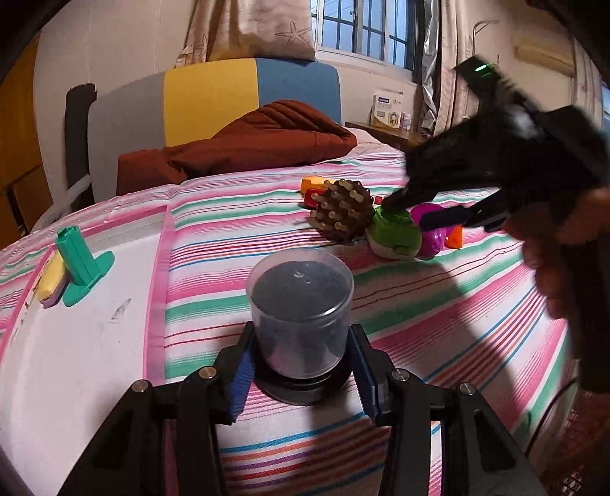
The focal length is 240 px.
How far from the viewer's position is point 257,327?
0.303 ft

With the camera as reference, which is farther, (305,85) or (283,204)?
(305,85)

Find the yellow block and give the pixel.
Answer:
(50, 282)

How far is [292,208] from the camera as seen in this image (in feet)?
0.897

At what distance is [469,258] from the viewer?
218 millimetres

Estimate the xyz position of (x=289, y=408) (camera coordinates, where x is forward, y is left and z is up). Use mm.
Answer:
(103, 7, -71)

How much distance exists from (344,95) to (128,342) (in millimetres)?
1406

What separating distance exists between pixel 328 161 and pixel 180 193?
28.5cm

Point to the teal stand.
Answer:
[82,263]

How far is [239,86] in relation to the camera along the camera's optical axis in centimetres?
67.2

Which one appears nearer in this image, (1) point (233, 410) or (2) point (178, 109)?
(1) point (233, 410)

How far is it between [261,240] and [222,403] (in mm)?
166

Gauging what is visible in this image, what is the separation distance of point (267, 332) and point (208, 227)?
179 mm

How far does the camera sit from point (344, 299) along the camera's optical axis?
0.278 ft

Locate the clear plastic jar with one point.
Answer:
(299, 311)

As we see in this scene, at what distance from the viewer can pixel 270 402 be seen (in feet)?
0.342

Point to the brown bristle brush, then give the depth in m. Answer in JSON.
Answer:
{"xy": [341, 212], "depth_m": 0.209}

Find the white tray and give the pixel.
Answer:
[76, 343]

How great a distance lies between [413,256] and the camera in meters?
0.202

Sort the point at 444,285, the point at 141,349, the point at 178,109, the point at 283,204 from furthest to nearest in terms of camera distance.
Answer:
the point at 178,109
the point at 283,204
the point at 444,285
the point at 141,349

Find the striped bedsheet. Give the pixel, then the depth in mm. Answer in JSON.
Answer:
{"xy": [439, 305], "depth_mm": 163}

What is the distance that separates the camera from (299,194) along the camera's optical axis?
30.4cm

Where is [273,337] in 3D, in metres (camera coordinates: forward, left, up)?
(0.087, 0.011, -0.027)
